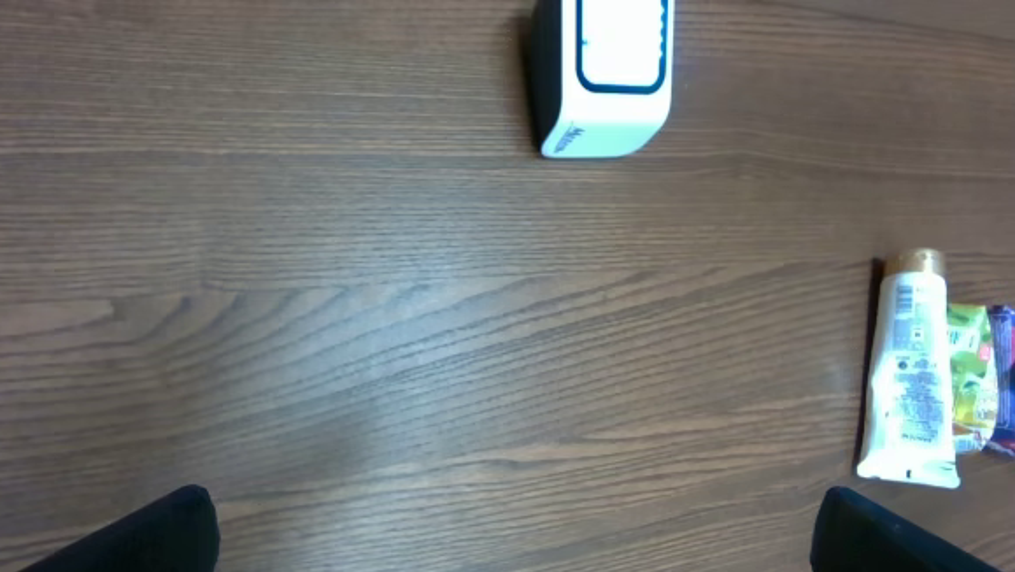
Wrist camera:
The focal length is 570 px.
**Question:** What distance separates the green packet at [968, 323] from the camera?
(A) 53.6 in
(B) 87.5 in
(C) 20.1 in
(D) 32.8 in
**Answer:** C

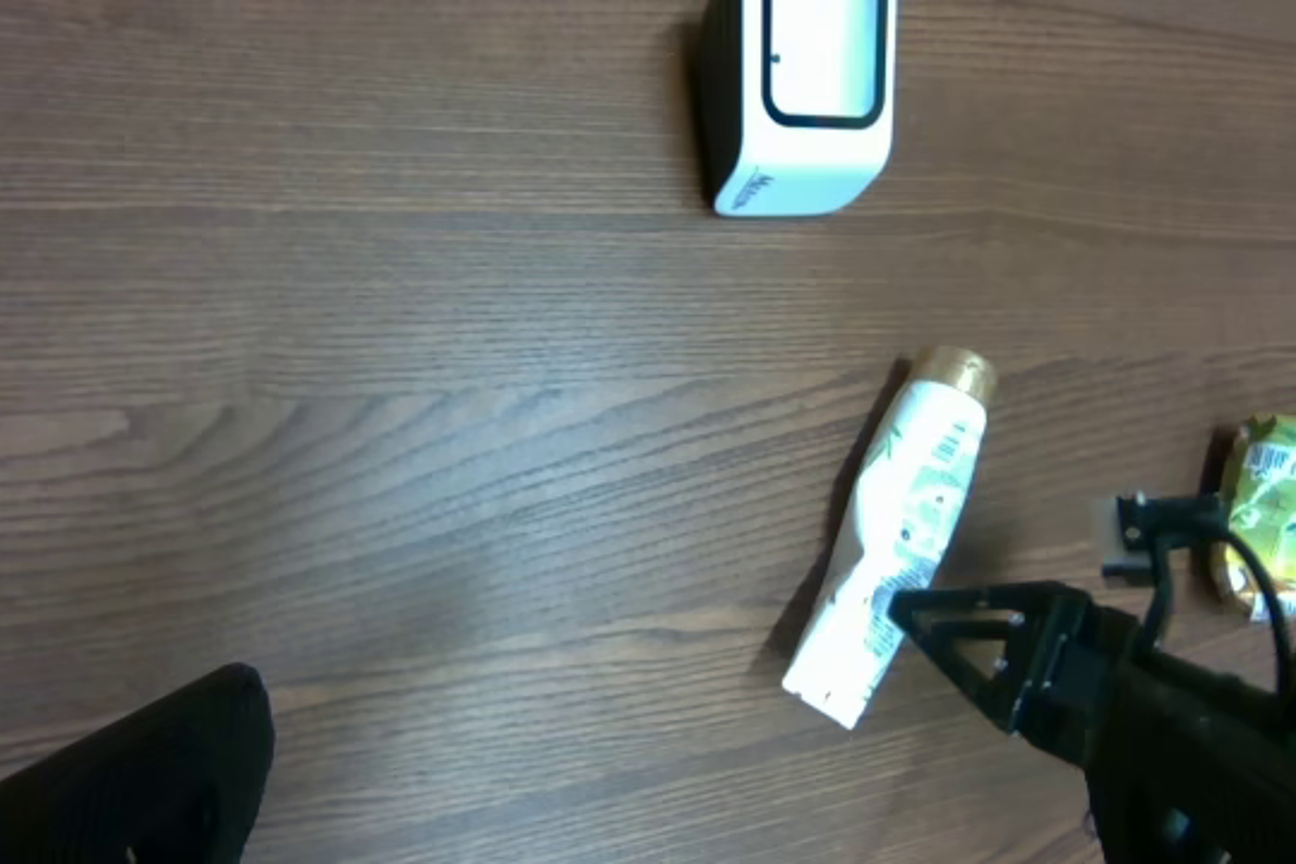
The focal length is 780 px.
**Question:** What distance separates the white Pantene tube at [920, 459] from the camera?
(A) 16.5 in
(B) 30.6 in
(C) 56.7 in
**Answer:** A

